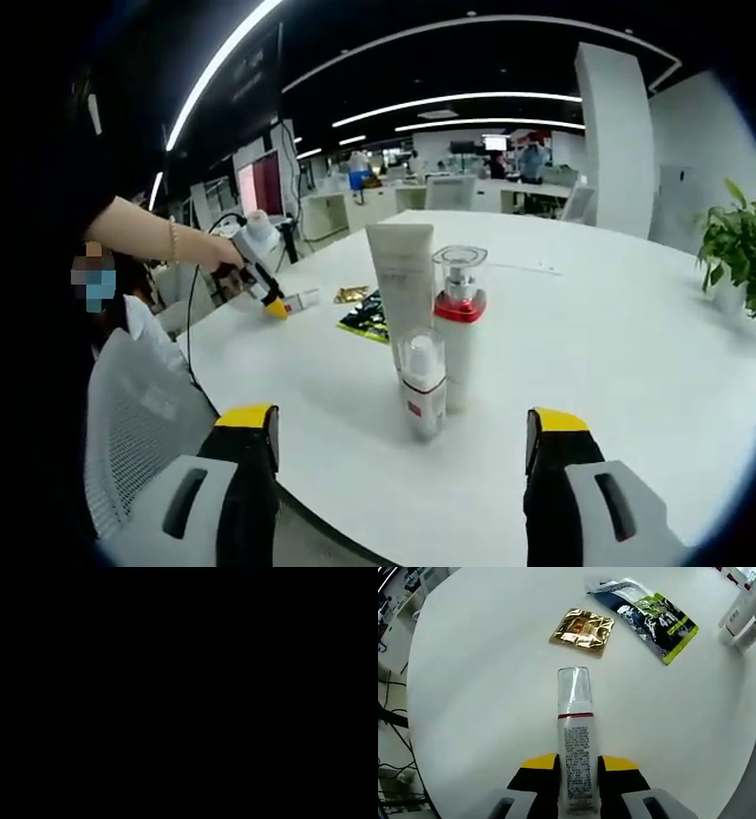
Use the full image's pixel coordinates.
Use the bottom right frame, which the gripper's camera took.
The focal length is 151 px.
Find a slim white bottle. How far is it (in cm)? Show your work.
Pixel: (573, 703)
Edges: (557, 741), (596, 739)
Span in pixels = sqrt((596 - 557)^2 + (741 - 739)^2) = 39 px
True span ≈ 2.9 cm
Depth = focal length * true span / span in pixels = 151 * 2.9 / 39 = 11.2 cm
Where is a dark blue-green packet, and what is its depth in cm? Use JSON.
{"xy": [650, 617], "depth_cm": 17.6}
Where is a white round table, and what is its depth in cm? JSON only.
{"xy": [487, 695], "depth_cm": 15.1}
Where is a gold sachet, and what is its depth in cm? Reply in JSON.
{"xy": [582, 627], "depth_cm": 17.4}
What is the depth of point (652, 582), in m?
0.221
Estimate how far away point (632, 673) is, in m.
0.152
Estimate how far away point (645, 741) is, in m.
0.127
